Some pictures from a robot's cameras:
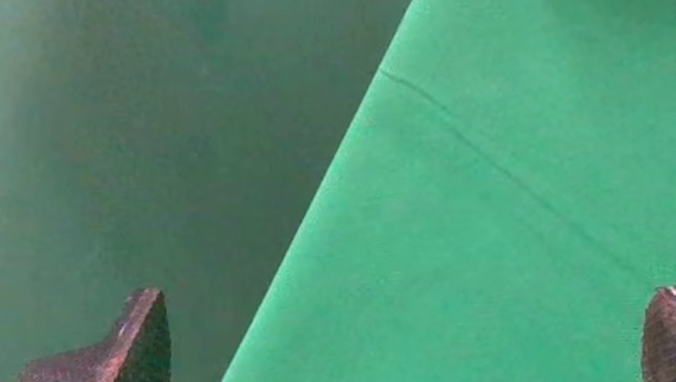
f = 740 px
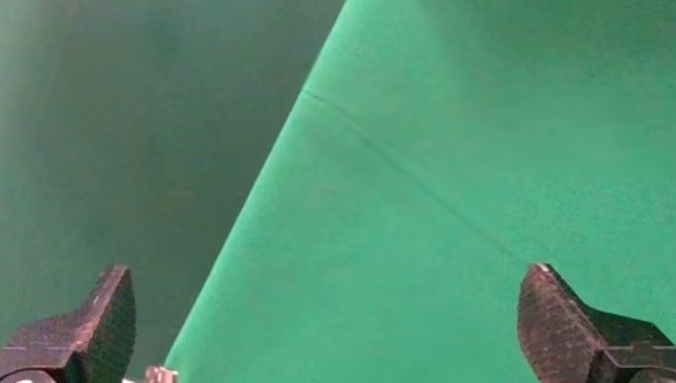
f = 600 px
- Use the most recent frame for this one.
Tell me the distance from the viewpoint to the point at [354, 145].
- Somewhere near 12.6 inches.
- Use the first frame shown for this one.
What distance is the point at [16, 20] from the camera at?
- The point at [16, 20] sits about 23.0 inches away.
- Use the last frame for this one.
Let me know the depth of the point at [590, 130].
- 10.0 inches.
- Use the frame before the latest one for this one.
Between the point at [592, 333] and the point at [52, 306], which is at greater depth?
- The point at [52, 306] is further.
